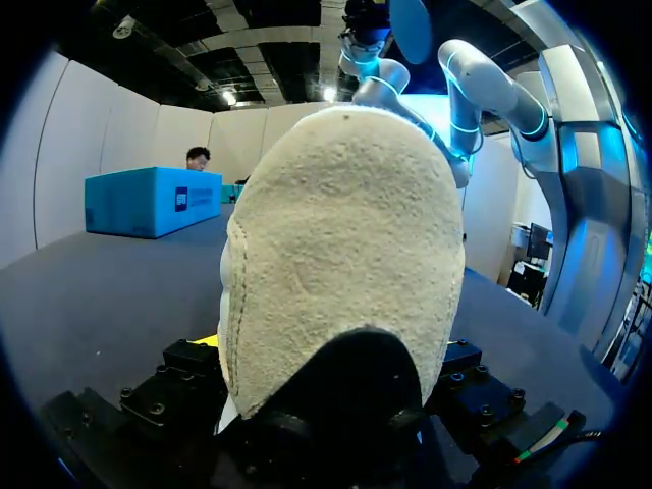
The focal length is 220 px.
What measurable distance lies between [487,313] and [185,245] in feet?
1.53

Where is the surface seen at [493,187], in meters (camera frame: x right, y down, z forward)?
(1.987, -0.722, 1.872)

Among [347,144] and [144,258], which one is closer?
[347,144]

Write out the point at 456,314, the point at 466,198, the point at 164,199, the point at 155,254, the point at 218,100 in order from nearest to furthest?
1. the point at 456,314
2. the point at 155,254
3. the point at 164,199
4. the point at 466,198
5. the point at 218,100

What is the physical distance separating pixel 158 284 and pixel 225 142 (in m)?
2.73

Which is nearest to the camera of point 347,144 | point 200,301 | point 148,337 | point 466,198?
point 347,144

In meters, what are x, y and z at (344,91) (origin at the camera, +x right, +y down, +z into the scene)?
(0.549, -4.184, 4.559)

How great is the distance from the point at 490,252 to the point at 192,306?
283.6cm

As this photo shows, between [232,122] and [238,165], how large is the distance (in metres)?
0.61

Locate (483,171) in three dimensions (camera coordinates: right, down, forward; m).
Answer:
(1.828, -0.893, 1.855)

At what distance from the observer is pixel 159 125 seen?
5.143 ft

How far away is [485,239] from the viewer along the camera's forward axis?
201.8cm

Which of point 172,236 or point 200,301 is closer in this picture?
point 200,301

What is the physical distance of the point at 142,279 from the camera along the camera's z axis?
7.06 inches

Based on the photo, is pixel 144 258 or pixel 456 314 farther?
pixel 144 258

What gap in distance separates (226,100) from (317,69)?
2689mm

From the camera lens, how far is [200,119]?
204.6cm

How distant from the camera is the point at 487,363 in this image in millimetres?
118

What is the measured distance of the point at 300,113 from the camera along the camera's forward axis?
6.662 ft

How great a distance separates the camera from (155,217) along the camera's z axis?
318 mm

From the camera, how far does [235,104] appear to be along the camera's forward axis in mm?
4774

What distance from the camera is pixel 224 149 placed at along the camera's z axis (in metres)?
2.30

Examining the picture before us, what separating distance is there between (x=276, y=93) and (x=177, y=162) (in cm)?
420.6
